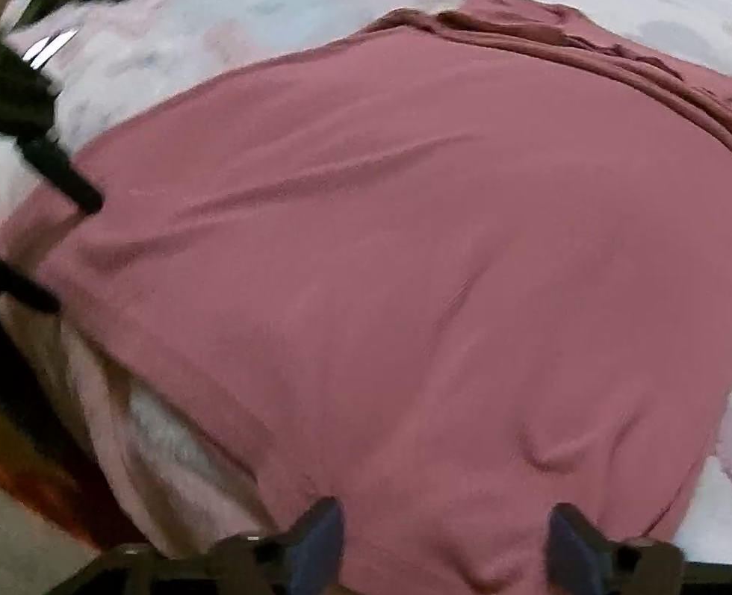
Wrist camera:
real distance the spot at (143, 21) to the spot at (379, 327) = 17 inches
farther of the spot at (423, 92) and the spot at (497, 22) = The spot at (497, 22)
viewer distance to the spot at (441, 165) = 11 inches
